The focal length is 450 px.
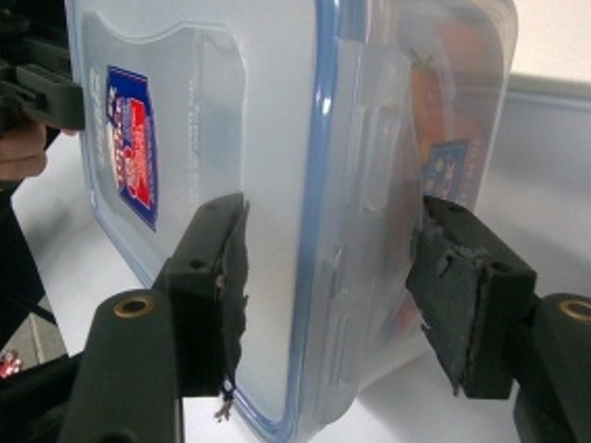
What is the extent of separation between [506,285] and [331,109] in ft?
0.126

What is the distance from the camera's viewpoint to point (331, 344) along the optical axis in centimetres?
9.3

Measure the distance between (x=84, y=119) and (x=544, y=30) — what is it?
0.216 m

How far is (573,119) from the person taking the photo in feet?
0.576

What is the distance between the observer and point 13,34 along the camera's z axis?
0.259m

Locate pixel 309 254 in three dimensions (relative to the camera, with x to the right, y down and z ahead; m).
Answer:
(0.002, 0.006, 0.083)

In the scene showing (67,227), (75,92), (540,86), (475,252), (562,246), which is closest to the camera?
(475,252)

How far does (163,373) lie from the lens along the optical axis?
0.054 metres

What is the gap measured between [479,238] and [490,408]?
0.298 ft

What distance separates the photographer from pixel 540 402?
6.4 cm

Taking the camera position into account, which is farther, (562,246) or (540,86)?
(540,86)

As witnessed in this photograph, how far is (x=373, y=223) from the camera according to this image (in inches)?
3.41

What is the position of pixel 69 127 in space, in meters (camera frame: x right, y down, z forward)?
(-0.115, -0.048, 0.225)

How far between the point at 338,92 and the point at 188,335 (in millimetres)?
45

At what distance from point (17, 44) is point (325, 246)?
0.271m

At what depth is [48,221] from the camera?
1.394ft

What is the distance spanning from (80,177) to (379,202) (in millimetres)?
415

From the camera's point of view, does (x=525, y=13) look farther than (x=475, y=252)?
Yes

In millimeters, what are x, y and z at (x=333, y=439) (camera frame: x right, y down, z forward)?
(14, 81, 169)

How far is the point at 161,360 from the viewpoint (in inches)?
2.18

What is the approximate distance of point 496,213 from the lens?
176 millimetres

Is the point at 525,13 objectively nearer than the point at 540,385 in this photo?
No

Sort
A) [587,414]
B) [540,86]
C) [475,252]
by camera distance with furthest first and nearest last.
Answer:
[540,86] → [475,252] → [587,414]
